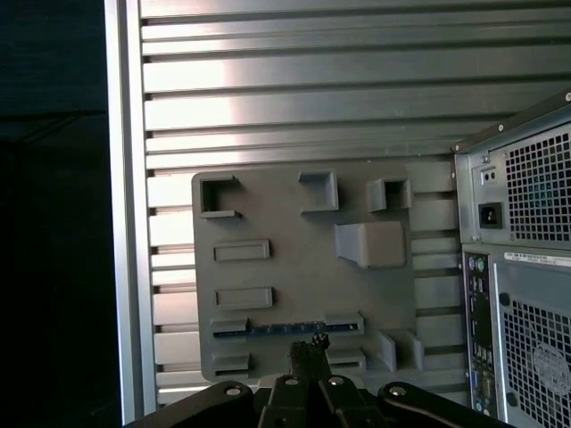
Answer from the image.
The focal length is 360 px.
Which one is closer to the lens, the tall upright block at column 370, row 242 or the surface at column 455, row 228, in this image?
the tall upright block at column 370, row 242
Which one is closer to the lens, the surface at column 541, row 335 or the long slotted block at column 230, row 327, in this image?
the surface at column 541, row 335
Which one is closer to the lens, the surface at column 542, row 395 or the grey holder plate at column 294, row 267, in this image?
the surface at column 542, row 395
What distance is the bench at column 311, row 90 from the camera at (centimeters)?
about 36.7 cm
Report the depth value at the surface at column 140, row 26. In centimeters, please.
about 36.8 cm
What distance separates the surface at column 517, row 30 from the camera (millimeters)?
about 371 mm
